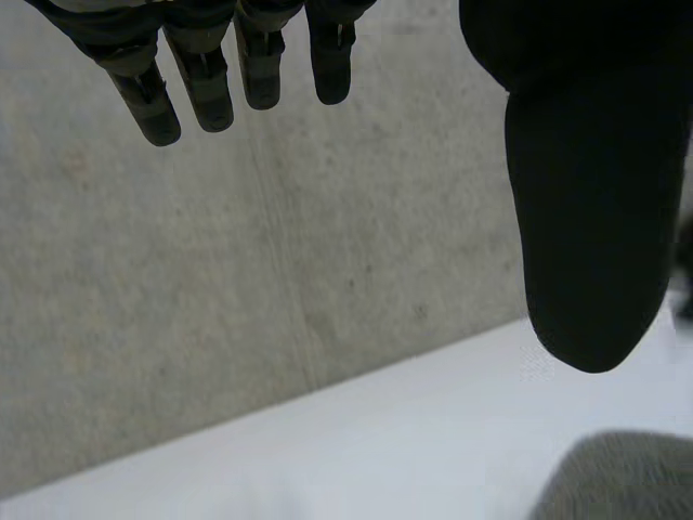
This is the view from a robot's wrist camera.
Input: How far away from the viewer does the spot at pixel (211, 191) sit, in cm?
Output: It's 63.4 centimetres away.
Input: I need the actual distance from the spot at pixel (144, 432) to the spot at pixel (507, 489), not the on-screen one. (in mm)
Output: Approximately 489 millimetres.
